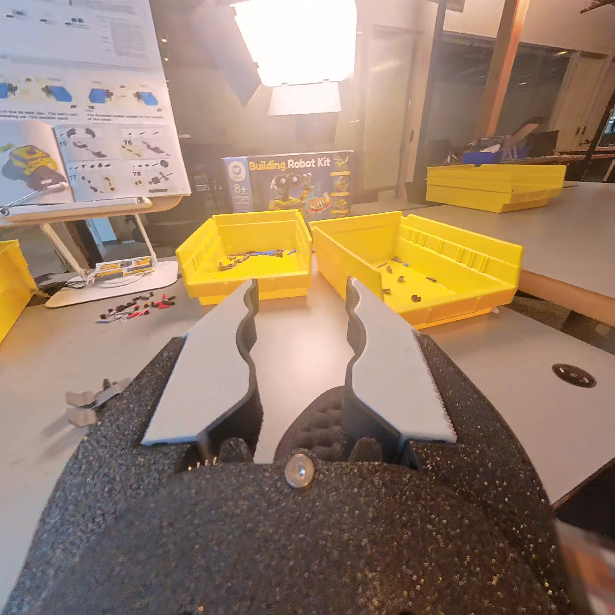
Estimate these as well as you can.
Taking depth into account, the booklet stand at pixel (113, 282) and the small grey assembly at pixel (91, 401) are 0.35 m apart.
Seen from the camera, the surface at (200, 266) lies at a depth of 0.48 m.
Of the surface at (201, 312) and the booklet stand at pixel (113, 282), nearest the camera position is the surface at (201, 312).
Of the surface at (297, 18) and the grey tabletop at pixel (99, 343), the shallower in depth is the grey tabletop at pixel (99, 343).
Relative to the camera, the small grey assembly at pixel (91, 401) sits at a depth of 0.27 m.
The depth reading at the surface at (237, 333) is 0.09 m.
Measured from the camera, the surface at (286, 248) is 0.69 m away.
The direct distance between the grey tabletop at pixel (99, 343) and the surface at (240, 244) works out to 0.39 m.
